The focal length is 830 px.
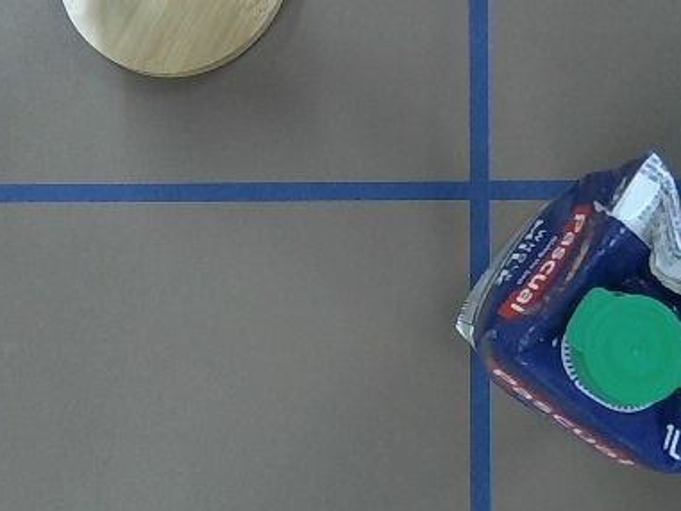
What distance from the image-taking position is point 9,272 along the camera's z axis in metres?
0.45

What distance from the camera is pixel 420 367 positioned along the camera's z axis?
0.42 meters

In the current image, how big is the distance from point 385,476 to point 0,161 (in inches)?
10.50

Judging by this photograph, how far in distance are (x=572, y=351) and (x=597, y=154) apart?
220 millimetres

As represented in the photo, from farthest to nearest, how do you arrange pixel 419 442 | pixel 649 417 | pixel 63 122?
pixel 63 122, pixel 419 442, pixel 649 417

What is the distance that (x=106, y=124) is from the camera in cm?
45.0

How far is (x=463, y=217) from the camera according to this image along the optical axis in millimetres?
428

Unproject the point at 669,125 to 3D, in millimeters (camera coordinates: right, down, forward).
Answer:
(167, -66, 423)

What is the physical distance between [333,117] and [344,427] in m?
0.16

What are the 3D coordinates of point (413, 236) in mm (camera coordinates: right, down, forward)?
(38, -10, 430)

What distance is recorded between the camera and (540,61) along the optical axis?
1.415 ft

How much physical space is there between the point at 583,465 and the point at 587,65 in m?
0.20

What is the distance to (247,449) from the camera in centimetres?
42.9

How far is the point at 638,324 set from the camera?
228 millimetres

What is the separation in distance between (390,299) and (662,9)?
0.668ft

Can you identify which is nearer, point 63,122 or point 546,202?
point 546,202

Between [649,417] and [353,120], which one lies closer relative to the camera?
[649,417]

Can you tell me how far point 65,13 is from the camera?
18.02 inches

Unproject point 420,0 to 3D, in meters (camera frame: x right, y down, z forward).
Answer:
(0.042, -0.134, 0.440)

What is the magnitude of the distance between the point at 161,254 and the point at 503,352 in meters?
0.25

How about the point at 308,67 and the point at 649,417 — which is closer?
the point at 649,417

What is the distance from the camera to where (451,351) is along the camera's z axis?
0.42 m

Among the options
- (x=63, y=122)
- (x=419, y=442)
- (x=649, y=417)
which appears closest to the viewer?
(x=649, y=417)
